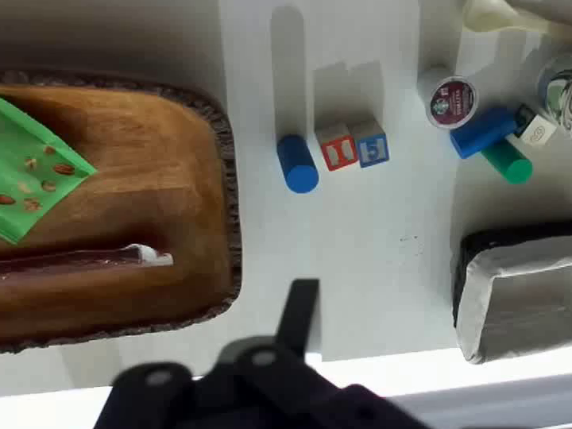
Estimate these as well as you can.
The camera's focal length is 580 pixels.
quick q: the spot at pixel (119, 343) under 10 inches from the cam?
No.
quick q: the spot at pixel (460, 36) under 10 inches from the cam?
No.
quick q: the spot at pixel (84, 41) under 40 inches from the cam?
Yes.
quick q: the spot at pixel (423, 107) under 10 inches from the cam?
No.
